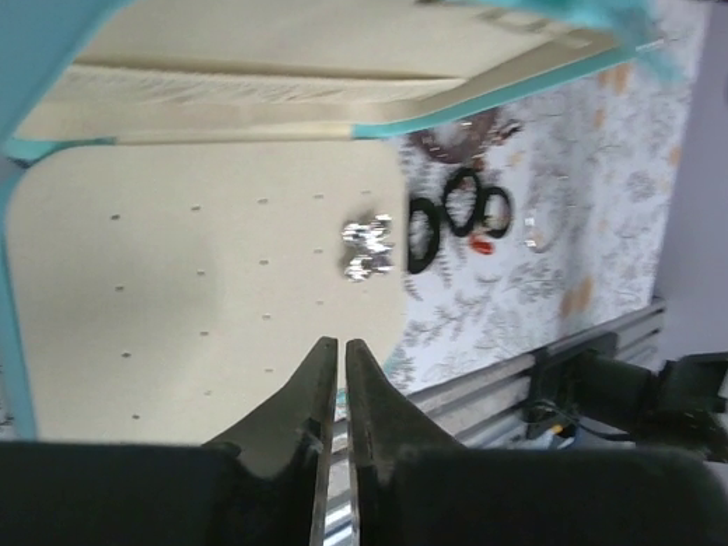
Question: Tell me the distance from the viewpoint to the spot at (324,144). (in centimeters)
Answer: It's 20.6 cm away.

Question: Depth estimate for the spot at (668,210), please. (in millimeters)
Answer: The camera is 754 mm from the spot at (668,210).

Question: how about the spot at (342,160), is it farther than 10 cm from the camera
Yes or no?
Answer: yes

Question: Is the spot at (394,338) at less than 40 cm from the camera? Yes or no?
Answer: yes

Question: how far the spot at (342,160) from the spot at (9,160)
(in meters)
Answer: Best guess: 0.112 m.

